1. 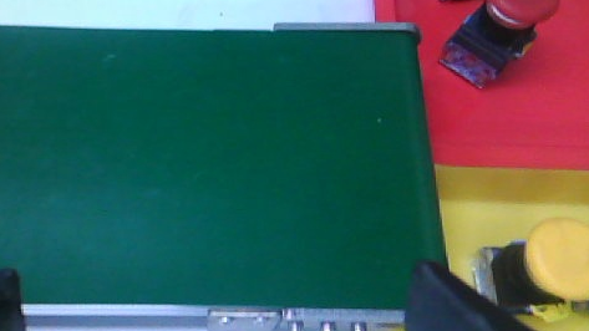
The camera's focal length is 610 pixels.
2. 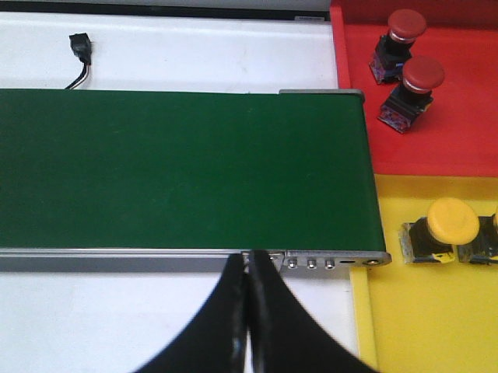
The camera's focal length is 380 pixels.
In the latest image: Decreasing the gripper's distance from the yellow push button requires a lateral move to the right.
